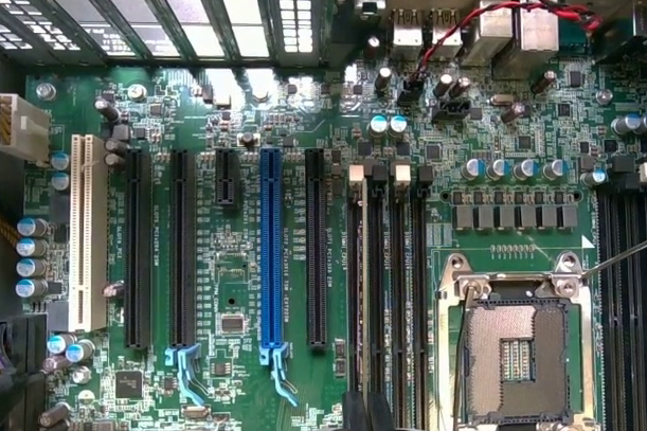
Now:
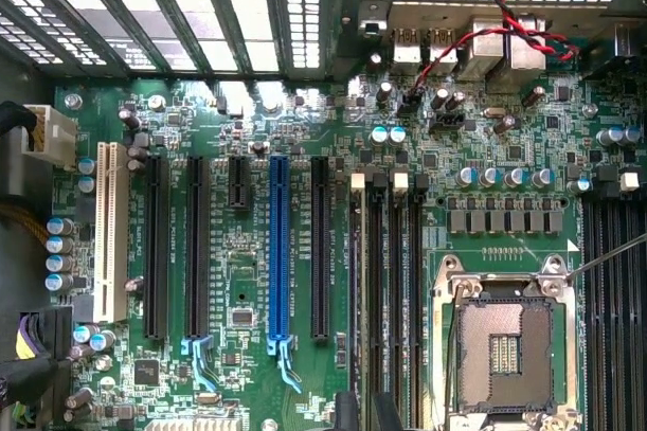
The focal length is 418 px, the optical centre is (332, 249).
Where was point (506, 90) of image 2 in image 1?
[514, 76]
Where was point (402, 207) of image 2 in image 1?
[404, 202]
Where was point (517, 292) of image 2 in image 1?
[528, 293]
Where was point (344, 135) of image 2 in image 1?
[341, 125]
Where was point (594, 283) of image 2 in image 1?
[612, 282]
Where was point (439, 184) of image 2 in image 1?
[444, 178]
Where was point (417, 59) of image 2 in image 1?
[419, 42]
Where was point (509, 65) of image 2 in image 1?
[519, 46]
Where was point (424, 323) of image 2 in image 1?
[429, 327]
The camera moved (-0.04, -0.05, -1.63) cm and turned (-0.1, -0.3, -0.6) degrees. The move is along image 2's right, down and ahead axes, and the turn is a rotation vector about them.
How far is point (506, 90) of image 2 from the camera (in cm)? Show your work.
Same point in image 1: (514, 76)
Lens distortion: small
Without the rotation = (514, 76) rotated by (0.1, 0.3, 0.6) degrees = (519, 77)
Shift in x = 519 − 506 = 13 px
Pixels from centre = 519 − 332 = 187 px
Depth = (focal length × move right − pixels from centre × move ahead) ÷ shift = (418 × (-0.04) − 187 × (-1.63)) ÷ 13 = (-16.72 − (-304.81)) ÷ 13 = 288.09 ÷ 13 = 22.2 cm
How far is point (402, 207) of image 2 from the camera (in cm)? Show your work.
Same point in image 1: (404, 202)
Lens distortion: small
Without the rotation = (404, 202) rotated by (0.1, 0.3, 0.6) degrees = (407, 202)
Shift in x = 407 − 402 = 5 px, too small to triangulate
Depth ≈ 21.6 cm
